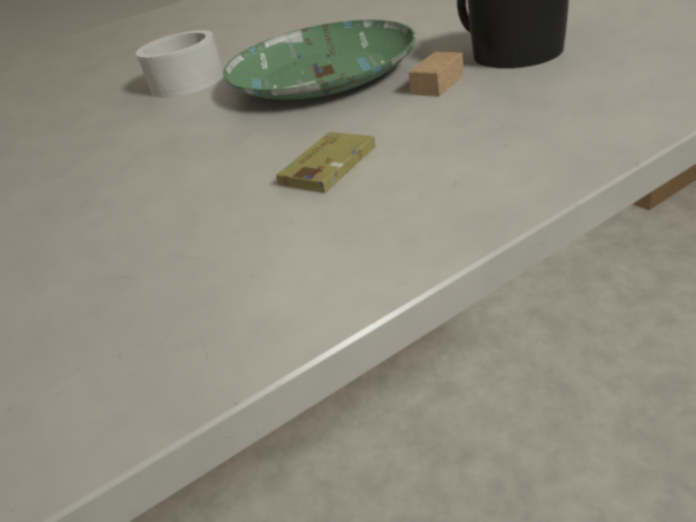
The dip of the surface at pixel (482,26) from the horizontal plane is 87°.
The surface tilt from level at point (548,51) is 85°.
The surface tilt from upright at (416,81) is 0°.
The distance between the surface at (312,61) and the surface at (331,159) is 0.283 metres.
